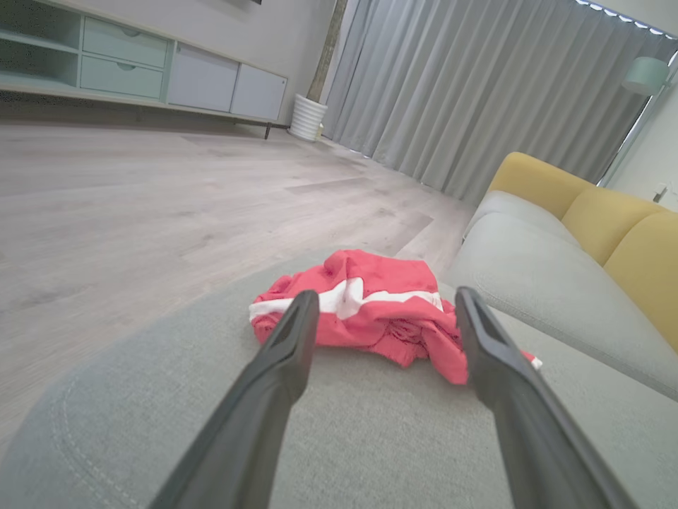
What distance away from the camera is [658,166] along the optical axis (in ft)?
6.852

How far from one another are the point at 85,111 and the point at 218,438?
249.1 cm

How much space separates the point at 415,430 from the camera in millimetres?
259

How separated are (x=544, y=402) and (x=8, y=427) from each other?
72.5 cm

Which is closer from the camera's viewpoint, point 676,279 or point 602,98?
point 676,279

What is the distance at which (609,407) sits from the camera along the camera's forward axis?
0.343 m

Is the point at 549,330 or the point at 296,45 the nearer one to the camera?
the point at 549,330

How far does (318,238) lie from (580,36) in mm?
3437

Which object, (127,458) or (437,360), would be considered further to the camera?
(437,360)

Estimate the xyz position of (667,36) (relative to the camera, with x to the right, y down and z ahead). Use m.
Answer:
(2.953, -1.997, 2.711)

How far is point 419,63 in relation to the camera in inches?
143.45

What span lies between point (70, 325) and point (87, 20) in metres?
1.443

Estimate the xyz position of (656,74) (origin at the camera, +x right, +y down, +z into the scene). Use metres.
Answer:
(2.531, -1.461, 2.433)

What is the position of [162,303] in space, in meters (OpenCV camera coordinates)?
(-0.415, 0.118, 0.868)

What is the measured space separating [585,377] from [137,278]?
38.48 inches

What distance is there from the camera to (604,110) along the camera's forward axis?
3051 mm

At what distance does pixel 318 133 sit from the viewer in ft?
12.126

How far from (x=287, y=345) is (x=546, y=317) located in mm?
711

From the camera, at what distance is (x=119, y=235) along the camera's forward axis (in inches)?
42.20

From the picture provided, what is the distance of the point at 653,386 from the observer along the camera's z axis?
0.571 m

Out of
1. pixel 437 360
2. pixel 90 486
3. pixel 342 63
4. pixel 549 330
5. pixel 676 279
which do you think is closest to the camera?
pixel 90 486

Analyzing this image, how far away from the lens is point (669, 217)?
117.7 centimetres

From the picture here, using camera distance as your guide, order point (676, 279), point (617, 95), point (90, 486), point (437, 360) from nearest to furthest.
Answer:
point (90, 486), point (437, 360), point (676, 279), point (617, 95)
